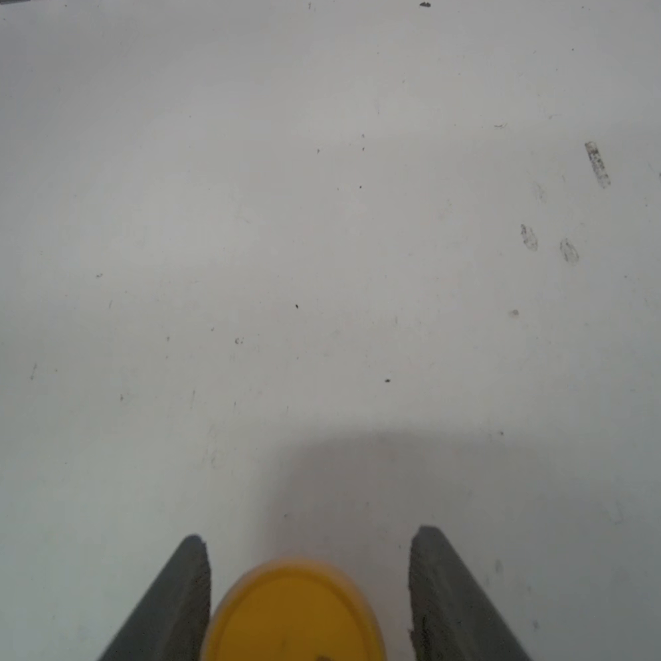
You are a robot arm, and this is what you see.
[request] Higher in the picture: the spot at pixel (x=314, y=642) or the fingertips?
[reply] The fingertips.
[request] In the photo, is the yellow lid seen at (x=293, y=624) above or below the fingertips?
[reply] Below.
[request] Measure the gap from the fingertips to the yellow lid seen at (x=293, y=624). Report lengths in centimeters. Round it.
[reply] Approximately 1 cm.
